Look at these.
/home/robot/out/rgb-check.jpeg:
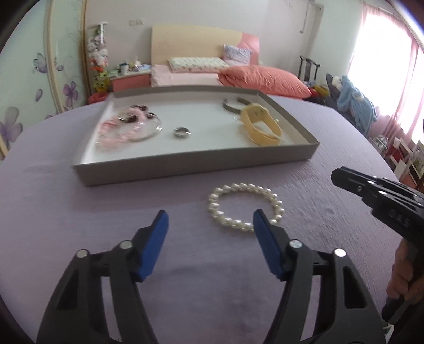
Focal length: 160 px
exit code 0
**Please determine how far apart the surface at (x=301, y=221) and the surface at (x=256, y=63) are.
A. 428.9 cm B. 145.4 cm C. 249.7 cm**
C

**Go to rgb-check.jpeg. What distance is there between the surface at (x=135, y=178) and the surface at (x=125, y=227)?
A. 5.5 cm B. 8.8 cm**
A

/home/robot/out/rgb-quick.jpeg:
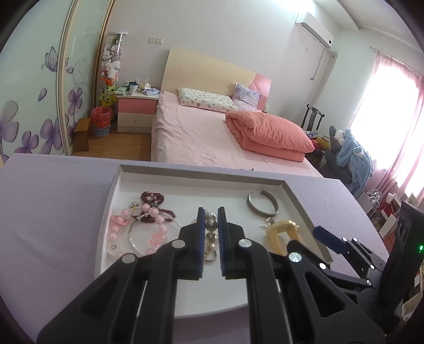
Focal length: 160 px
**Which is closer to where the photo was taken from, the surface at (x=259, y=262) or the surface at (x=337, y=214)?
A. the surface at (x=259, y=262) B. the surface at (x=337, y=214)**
A

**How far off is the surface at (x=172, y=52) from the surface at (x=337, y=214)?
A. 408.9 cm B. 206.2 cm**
B

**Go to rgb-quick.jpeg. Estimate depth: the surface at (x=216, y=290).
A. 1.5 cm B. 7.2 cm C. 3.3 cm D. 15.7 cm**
D

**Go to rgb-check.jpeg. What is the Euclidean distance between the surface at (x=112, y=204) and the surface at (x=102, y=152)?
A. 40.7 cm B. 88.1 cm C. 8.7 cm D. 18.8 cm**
C

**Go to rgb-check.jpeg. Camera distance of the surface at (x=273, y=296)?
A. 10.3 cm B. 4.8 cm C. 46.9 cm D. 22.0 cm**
A

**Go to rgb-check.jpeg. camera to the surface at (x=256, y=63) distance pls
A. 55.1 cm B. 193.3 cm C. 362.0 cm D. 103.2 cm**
B

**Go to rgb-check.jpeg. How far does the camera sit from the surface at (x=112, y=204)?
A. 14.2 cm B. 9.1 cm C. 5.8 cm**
A

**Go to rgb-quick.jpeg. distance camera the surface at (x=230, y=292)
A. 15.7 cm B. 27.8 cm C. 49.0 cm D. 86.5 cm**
A

